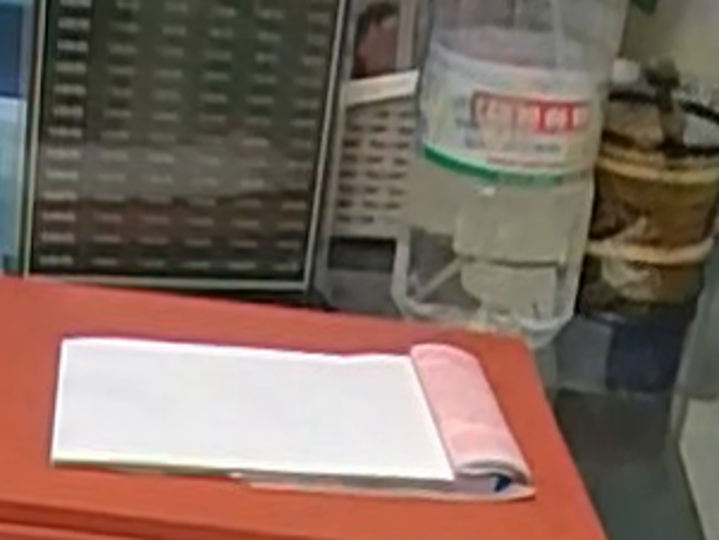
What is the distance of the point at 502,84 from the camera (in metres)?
0.673

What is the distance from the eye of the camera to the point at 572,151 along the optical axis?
689 millimetres

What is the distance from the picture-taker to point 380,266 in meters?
0.856

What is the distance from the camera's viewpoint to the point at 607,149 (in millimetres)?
736

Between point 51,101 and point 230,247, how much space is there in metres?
0.175

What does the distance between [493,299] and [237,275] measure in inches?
4.67

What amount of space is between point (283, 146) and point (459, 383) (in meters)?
0.162

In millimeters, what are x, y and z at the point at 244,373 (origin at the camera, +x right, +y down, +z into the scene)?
(-46, 42, 649)

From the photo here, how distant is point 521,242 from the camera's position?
706mm

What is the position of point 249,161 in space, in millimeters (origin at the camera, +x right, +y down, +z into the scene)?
(-53, -52, 780)

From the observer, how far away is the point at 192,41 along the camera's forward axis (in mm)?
771

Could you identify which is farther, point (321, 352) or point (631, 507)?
point (631, 507)

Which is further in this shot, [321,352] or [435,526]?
[321,352]

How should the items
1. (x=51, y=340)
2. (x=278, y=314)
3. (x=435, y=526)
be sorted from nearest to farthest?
(x=435, y=526) → (x=51, y=340) → (x=278, y=314)

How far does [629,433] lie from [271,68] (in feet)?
0.949

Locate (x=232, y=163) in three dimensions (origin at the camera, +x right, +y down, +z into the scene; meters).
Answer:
(-0.063, -0.053, 0.802)

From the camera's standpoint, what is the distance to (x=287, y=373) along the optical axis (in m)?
0.655

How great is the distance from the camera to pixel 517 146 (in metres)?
0.685

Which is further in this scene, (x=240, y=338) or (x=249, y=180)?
(x=249, y=180)

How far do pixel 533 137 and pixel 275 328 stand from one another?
135 millimetres

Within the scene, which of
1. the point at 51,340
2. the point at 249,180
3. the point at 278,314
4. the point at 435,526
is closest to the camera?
the point at 435,526

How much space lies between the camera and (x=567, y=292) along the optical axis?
2.431 feet

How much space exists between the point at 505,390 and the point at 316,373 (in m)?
0.079
